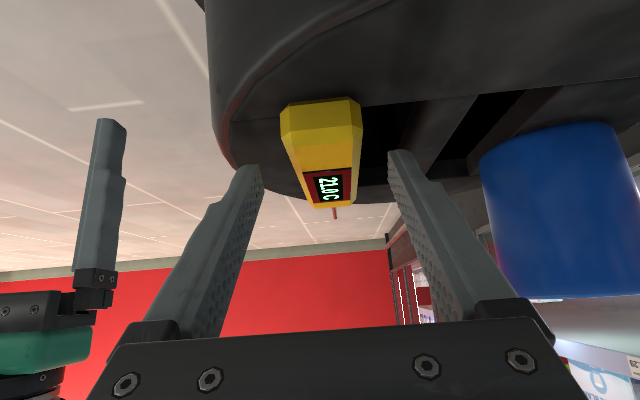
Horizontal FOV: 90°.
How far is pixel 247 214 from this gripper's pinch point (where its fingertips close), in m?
0.050

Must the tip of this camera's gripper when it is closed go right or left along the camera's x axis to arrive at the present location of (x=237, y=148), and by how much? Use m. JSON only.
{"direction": "left", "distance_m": 0.050}

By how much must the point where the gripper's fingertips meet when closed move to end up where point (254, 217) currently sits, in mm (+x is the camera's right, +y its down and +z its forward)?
(-32, 22, -20)

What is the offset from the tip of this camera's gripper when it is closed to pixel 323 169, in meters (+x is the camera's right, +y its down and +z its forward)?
(0.000, -0.001, 0.001)

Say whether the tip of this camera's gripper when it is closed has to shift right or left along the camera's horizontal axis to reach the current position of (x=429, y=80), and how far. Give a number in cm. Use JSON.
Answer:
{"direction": "right", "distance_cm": 4.5}

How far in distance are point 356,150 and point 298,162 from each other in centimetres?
2.8

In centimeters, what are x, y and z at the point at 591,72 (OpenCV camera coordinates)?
(11.9, -5.6, 14.2)

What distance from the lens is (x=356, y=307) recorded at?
10.172 feet

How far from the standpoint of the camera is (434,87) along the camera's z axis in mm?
144

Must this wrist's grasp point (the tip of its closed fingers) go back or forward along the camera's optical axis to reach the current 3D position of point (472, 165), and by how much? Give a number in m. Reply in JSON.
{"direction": "forward", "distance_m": 0.094}

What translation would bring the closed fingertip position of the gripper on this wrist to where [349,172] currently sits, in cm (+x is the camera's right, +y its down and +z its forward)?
(1.4, 0.0, 0.5)

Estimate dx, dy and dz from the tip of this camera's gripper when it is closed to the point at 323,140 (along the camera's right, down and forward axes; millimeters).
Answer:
(-1, -11, -29)

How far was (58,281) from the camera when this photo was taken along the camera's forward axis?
3404 millimetres

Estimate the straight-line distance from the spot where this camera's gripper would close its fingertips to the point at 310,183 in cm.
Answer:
1.9

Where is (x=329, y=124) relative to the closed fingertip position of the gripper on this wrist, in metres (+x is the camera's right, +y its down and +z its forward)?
(0.002, -0.017, -0.031)

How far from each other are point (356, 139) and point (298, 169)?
0.134 feet

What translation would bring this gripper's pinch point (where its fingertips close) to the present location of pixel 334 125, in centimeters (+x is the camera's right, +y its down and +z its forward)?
(0.4, -1.7, -3.1)

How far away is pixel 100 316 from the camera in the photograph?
327.0 centimetres

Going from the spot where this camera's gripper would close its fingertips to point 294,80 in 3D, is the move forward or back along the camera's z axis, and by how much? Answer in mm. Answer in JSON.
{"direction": "back", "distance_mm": 36}

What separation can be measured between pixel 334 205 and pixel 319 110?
0.110m
